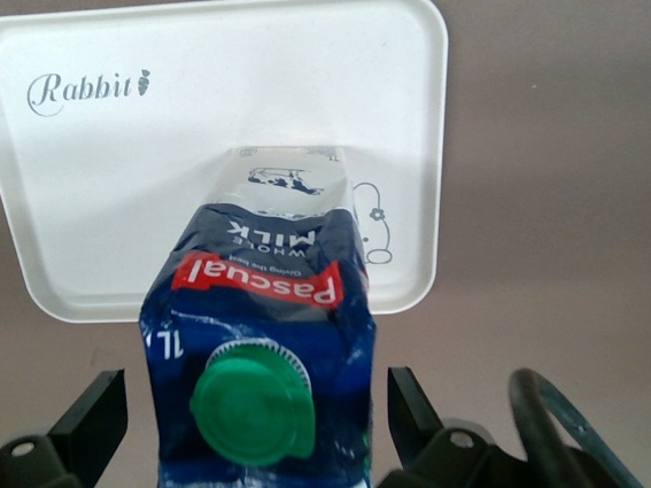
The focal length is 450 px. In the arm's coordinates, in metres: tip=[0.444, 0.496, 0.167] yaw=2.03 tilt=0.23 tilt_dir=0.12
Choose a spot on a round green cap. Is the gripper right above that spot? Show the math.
Round green cap: at (252, 404)
Where the gripper would land: (257, 375)
Offset right in the picture ≈ 0.004 m
Offset up in the picture ≈ 0.025 m (as if seen from straight overhead; perspective puts the point's pixel below the landing spot)
Picture right, in the arm's axes = (cos(yaw), sin(yaw)) = (cos(2.03), sin(2.03)) = (-0.443, 0.896)
Picture up, in the arm's axes = (-sin(yaw), cos(yaw)) = (-0.896, -0.443)
Move = offset right · picture right + offset up · picture up = 0.004 · (-0.443, 0.896) + 0.025 · (-0.896, -0.443) = (-0.024, -0.007) m
New position = tip + move = (0.444, 0.496) + (-0.024, -0.007) = (0.420, 0.489) m
Length of the move = √((-0.024)² + (-0.007)²) = 0.025 m
Lined up (within 0.02 m)? 0.025 ≥ 0.02, so no
